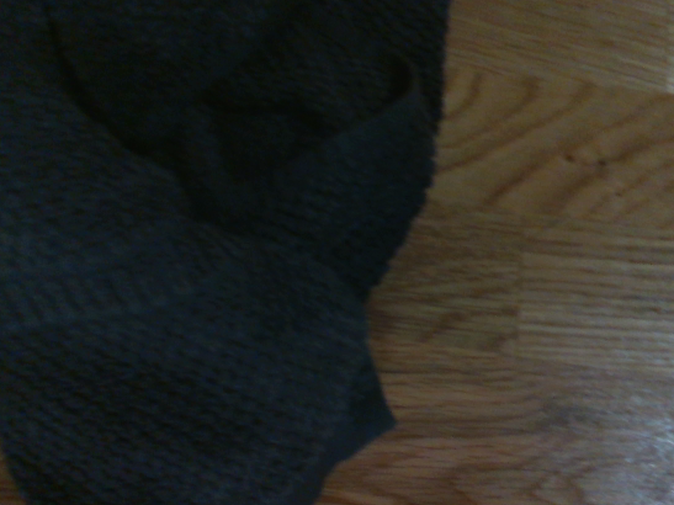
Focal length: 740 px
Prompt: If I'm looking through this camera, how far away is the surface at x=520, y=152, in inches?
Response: approximately 9.9 inches

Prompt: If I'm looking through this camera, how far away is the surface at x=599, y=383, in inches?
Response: approximately 9.3 inches

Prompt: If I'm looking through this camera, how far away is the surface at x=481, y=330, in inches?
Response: approximately 9.5 inches

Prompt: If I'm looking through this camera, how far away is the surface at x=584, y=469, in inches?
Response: approximately 9.1 inches

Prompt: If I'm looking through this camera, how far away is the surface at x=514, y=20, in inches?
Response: approximately 10.3 inches

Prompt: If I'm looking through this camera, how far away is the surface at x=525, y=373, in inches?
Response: approximately 9.4 inches

